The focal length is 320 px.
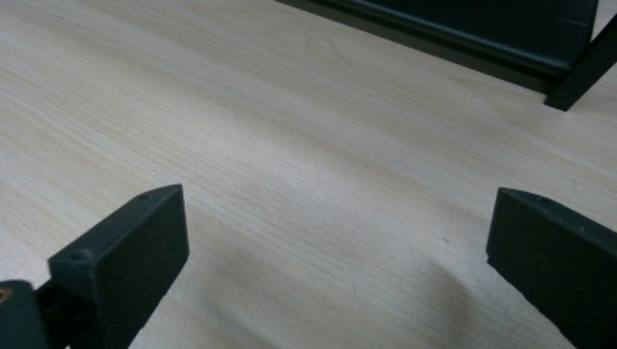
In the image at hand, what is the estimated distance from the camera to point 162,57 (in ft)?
0.756

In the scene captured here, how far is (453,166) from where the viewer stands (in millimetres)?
183

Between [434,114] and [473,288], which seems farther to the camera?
[434,114]

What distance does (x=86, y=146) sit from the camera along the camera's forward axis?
183 millimetres

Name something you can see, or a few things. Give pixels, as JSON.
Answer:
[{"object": "black rack", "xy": [464, 28]}]

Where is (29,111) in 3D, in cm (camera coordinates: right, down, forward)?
(-17.3, -3.9, 19.6)

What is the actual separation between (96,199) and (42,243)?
0.029 meters

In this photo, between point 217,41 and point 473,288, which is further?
point 217,41

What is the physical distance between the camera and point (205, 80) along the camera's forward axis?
22.0 cm

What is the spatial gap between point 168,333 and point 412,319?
10.4 cm

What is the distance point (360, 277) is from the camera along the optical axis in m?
0.146

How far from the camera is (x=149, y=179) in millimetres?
172

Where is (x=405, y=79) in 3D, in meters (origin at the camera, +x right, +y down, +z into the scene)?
(0.069, -0.068, 0.225)

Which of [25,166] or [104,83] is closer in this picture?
[25,166]

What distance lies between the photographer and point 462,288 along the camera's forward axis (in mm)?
144

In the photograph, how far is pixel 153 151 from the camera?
18.3 centimetres

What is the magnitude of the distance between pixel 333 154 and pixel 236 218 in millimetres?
67

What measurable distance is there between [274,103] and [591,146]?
7.81 inches
